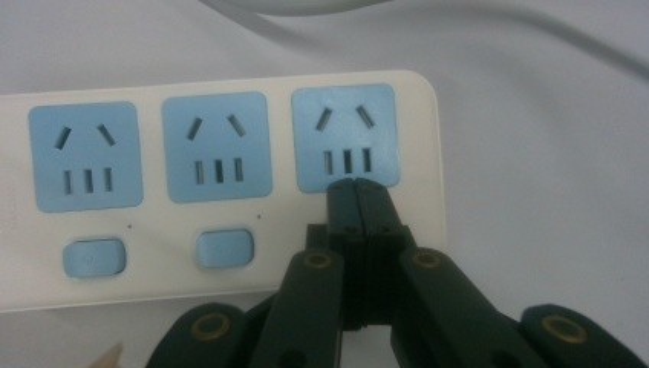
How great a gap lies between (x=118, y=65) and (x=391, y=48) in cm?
11.2

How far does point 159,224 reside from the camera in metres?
0.107

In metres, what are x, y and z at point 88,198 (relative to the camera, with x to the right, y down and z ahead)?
(-0.076, 0.005, 0.106)

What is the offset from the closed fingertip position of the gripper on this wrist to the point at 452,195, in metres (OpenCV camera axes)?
(0.045, -0.002, 0.028)

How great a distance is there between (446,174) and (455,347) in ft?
0.329

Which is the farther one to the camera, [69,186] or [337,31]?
[337,31]

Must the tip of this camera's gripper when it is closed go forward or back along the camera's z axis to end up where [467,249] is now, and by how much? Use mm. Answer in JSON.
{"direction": "forward", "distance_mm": 29}

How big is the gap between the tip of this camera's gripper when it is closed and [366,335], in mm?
60

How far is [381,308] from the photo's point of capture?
0.081 metres

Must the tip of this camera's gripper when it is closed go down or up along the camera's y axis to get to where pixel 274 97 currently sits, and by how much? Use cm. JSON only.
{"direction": "up", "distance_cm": 3.5}

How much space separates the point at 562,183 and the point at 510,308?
0.059 m

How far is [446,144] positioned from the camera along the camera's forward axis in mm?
140

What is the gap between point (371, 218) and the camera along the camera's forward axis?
79 millimetres

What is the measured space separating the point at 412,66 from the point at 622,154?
99mm

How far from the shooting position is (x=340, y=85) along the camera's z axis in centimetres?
10.9

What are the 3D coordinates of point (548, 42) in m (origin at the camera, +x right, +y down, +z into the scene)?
(0.097, -0.061, 0.142)

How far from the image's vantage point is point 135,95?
0.107m

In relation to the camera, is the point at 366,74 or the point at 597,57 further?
the point at 597,57

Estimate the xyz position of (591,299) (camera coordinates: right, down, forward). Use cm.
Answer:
(11.6, 5.0, 14.3)

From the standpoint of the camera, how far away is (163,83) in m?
0.136

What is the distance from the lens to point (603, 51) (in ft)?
0.468

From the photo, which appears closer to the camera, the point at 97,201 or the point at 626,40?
the point at 97,201

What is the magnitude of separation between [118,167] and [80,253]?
3.0 centimetres

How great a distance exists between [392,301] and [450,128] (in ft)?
0.290

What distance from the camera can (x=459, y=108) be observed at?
14.0 centimetres
